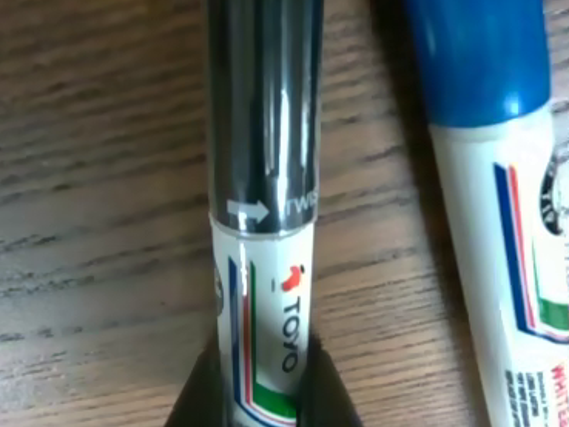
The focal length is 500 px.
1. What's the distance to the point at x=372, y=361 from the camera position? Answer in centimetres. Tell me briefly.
About 10.0 cm from the camera.
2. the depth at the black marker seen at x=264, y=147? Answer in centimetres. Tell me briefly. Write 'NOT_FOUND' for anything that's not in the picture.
Roughly 6.2 cm from the viewpoint.
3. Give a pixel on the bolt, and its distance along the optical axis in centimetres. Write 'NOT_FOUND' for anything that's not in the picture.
NOT_FOUND
